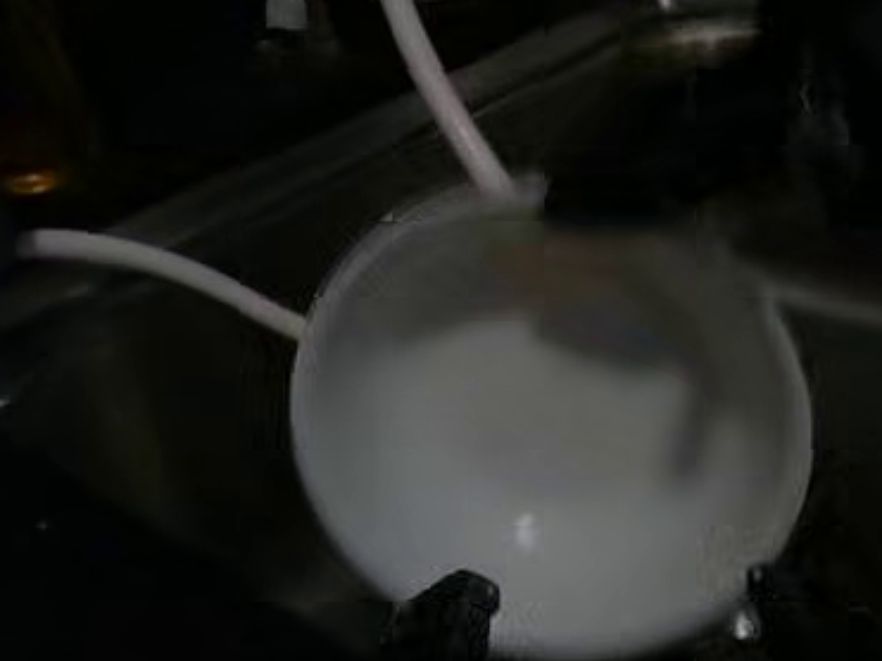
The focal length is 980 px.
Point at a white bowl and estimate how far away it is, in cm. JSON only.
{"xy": [536, 410], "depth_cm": 28.5}
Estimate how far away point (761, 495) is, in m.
0.264
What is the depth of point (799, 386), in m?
0.256
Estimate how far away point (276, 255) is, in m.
0.407
